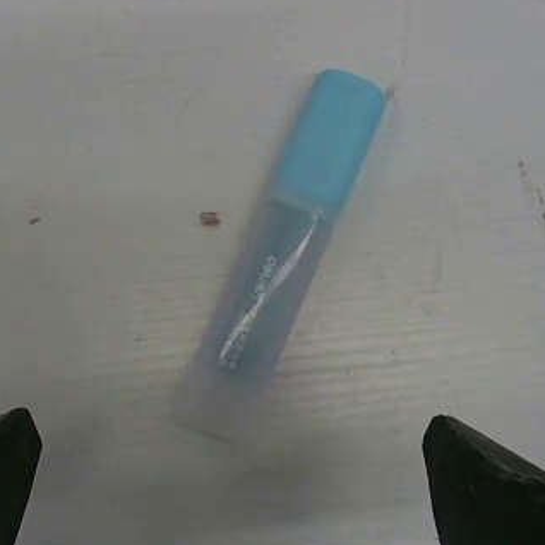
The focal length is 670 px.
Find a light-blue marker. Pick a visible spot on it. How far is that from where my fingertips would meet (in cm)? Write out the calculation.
Where the fingertips would meet: at (229, 433), depth ≈ 14.9 cm
Light-blue marker: at (323, 155), depth ≈ 20.2 cm
Forward = object depth − fingertip depth = 20.2 − 14.9 = 5.3 cm
Right of the fingertips ≈ 2.6 cm
Down from the fingertips ≈ -7.8 cm
Total distance = √(forward² + right² + down²) = √(5.3² + 2.6² + (-7.8)²) = 9.8 cm
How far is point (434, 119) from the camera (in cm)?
22.1
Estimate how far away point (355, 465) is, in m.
0.21
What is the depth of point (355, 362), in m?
0.21
